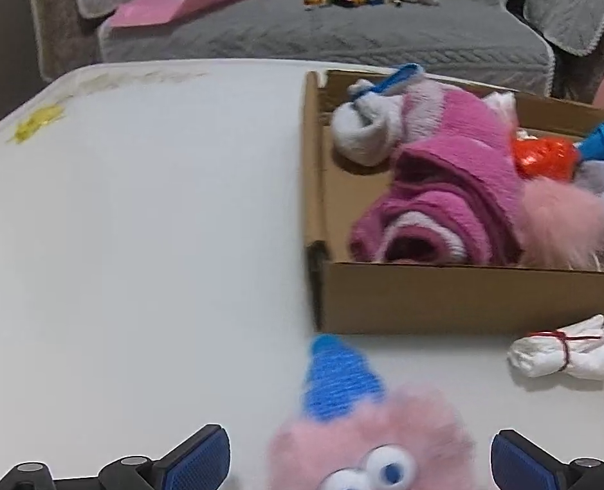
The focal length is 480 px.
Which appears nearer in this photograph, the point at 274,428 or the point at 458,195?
the point at 274,428

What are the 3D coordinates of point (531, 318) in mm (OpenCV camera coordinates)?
(107, 32, 206)

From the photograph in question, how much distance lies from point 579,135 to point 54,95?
0.55 meters

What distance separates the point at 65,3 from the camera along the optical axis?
1094 mm

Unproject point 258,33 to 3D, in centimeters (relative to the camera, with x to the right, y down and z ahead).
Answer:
(-11.4, -50.9, 107.9)

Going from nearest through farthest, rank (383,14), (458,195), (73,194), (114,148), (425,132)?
(458,195)
(425,132)
(73,194)
(114,148)
(383,14)

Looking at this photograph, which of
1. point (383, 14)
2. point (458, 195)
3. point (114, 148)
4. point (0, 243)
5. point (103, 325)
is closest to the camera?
point (458, 195)

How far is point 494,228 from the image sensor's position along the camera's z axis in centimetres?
21.2

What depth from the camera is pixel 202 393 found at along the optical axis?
0.20 meters

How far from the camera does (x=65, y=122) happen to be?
1.412ft

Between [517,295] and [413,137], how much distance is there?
0.358ft

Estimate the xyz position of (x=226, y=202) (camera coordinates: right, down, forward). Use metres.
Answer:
(-0.049, -0.028, 0.307)

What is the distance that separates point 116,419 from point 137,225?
0.14 m

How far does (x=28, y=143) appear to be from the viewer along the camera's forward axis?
1.321 ft

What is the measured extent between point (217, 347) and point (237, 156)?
0.18 meters

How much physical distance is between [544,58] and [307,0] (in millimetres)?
600

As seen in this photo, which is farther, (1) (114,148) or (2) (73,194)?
(1) (114,148)

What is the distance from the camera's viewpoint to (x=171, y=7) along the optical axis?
1.09 m

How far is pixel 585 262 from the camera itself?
229mm

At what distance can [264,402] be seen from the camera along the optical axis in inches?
7.61

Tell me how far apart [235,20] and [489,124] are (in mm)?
1026

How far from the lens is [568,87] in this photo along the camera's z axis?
102.5 centimetres
